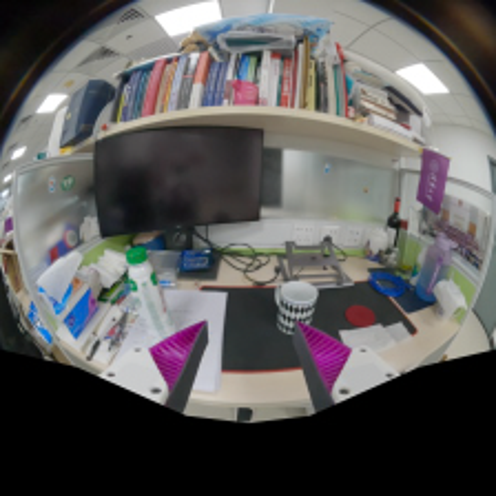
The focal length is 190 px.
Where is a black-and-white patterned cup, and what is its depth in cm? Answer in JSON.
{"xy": [295, 304], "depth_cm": 35.6}
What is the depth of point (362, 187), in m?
0.686
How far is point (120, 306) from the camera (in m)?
0.436
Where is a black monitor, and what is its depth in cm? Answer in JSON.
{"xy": [178, 182], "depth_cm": 55.0}
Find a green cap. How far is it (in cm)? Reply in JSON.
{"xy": [136, 255], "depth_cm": 30.9}
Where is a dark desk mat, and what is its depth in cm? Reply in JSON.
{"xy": [249, 333], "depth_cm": 40.0}
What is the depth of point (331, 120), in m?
0.382
